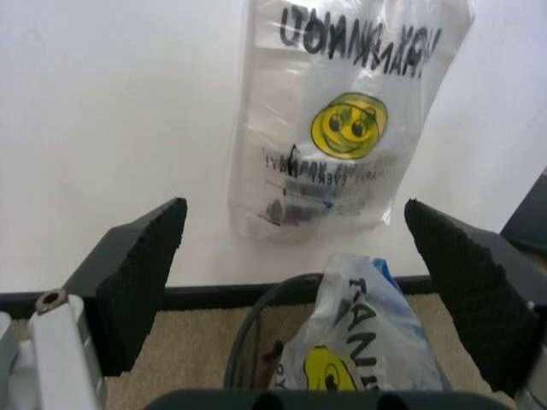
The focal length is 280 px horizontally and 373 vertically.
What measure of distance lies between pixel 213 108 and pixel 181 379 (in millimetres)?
368

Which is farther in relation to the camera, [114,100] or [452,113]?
[452,113]

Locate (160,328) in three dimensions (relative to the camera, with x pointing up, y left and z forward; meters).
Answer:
(-0.180, 0.223, 0.551)

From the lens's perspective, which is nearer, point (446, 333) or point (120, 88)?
point (120, 88)

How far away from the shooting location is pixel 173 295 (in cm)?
55.9

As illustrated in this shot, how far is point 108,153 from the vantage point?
1.295 ft

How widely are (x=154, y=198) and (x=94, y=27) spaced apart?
193mm

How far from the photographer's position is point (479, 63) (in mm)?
442

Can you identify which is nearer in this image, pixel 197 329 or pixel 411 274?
pixel 197 329

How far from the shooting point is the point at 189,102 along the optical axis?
0.383m

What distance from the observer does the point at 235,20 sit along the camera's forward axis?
344mm

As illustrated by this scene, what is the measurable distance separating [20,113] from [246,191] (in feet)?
0.989

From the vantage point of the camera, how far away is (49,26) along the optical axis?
311 mm

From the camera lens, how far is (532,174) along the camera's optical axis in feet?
1.977

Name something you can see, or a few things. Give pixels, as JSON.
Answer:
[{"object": "trash bin", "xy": [249, 342]}]

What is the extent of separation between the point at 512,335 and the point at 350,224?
470 mm

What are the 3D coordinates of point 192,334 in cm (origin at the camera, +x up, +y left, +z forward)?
(-19.1, 16.0, 55.6)

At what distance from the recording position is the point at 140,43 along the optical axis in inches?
13.26
